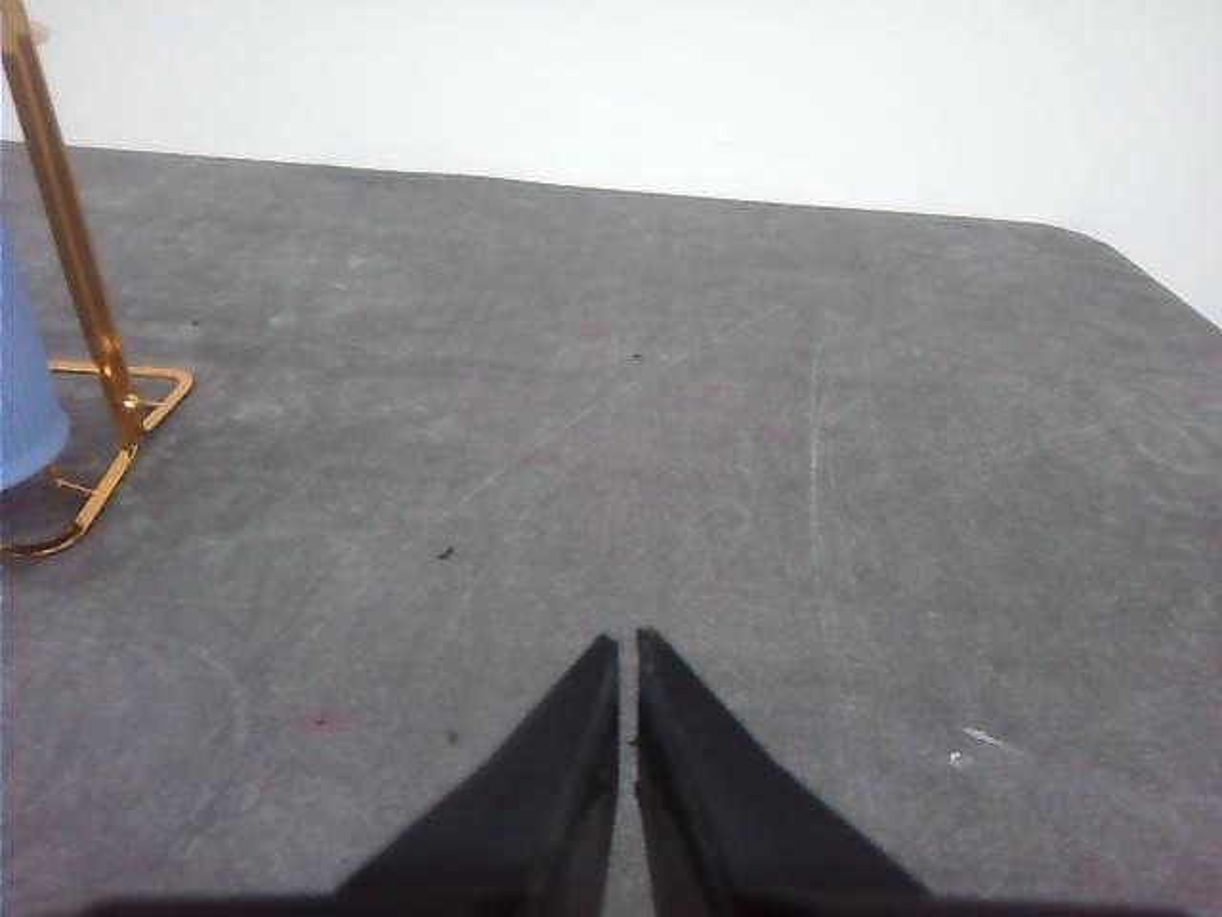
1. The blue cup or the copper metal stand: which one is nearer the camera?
the blue cup
